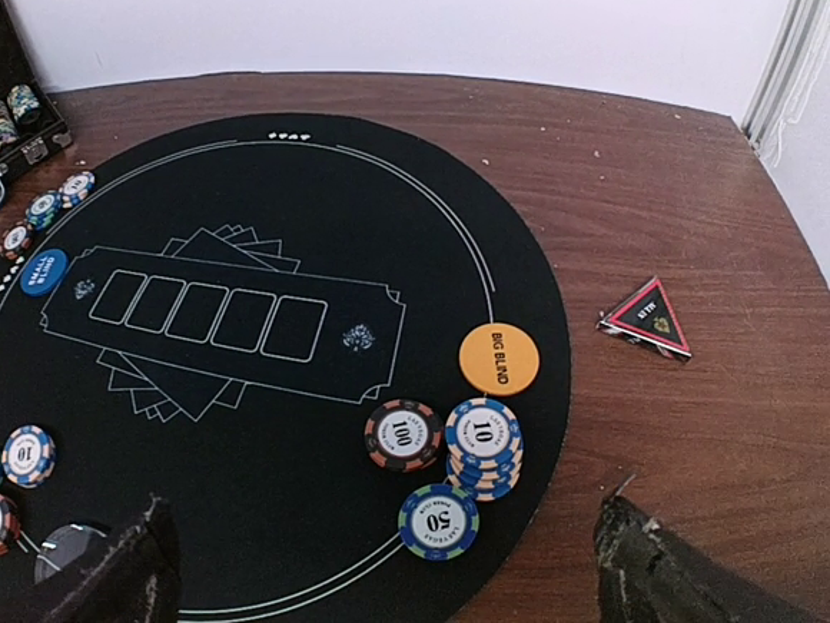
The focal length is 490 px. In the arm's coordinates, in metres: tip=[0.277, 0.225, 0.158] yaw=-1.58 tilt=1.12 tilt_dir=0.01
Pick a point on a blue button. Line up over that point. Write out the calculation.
Blue button: at (46, 271)
Spot straight below the gripper: (401, 584)
Gap right in the image ~ -0.285 m
Gap up in the image ~ 0.205 m
Image right, in the arm's axes = (cos(yaw), sin(yaw)) = (cos(-1.58), sin(-1.58)) = (-0.009, -1.000)
Image up, in the arm's axes = (-sin(yaw), cos(yaw)) = (1.000, -0.009)
Move = gap right * image right + gap up * image up = -0.285 * (-0.009, -1.000) + 0.205 * (1.000, -0.009) = (0.208, 0.283) m
Target = tip + move = (0.277, 0.225) + (0.208, 0.283) = (0.485, 0.508) m
Distance to move = sqrt(0.208**2 + 0.283**2) = 0.351 m
Lined up before the move (within 0.02 m)? 0.351 >= 0.02, so no
